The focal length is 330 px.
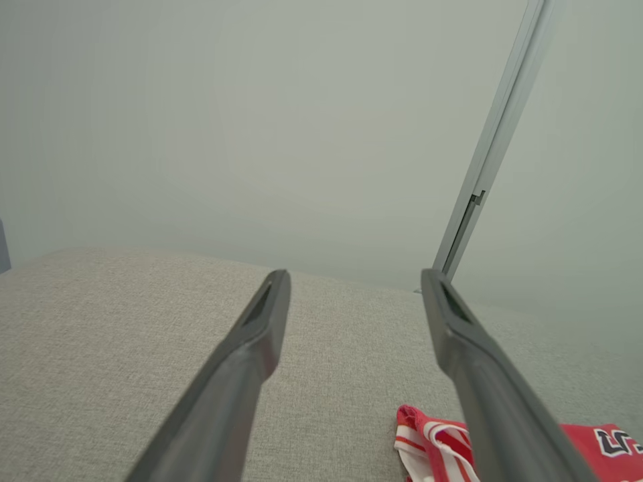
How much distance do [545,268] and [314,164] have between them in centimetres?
62.1

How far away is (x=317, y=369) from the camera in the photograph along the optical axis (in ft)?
0.928

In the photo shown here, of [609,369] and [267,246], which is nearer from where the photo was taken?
[609,369]

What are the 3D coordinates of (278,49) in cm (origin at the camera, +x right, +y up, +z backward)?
(-7.5, 34.4, -60.9)

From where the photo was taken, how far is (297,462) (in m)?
0.205

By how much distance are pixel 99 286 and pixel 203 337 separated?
0.142 metres

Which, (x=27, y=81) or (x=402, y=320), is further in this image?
(x=27, y=81)

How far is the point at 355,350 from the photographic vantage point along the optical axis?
314 millimetres

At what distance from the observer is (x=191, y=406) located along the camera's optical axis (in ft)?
0.212

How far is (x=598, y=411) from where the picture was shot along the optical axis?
0.917 ft

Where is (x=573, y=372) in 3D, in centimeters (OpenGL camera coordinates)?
(29.0, -15.2, -33.2)

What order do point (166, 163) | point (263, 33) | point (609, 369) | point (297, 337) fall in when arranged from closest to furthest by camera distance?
point (297, 337) < point (609, 369) < point (263, 33) < point (166, 163)

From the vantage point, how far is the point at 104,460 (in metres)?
0.194

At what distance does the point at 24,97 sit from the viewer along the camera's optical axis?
649 mm

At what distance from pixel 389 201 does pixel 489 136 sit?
248mm

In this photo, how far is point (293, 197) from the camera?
0.706m

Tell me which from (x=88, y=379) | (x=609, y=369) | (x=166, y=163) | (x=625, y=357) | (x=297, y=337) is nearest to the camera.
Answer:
(x=88, y=379)

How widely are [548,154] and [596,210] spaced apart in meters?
0.198

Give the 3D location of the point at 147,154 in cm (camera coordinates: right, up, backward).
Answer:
(-33.5, 16.8, -68.1)

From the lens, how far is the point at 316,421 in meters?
0.234

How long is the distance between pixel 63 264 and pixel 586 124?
92.9 cm

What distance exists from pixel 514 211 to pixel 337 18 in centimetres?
54.3

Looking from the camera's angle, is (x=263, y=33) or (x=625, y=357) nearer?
(x=625, y=357)
